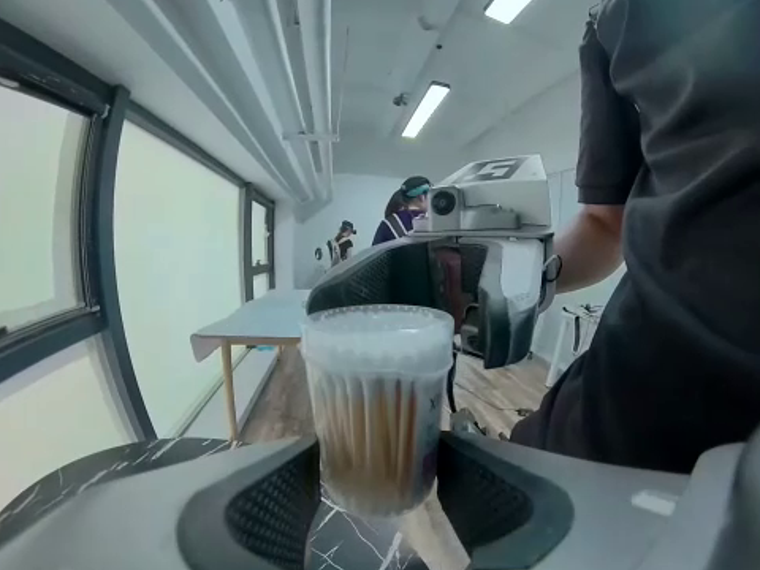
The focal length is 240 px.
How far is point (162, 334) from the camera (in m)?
1.035
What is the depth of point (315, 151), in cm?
198.3
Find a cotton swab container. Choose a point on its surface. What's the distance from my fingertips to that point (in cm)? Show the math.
Where the fingertips would meet: at (393, 431), depth ≈ 11.0 cm
Cotton swab container: at (376, 363), depth ≈ 8.0 cm
Ahead = object depth - fingertip depth = 8.0 - 11.0 = -3.0 cm
Right of the fingertips ≈ -0.8 cm
Down from the fingertips ≈ -3.9 cm
Total distance = √(ahead² + right² + down²) = √((-3.0)² + (-0.8)² + (-3.9)²) = 5.0 cm
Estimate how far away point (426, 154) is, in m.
3.855
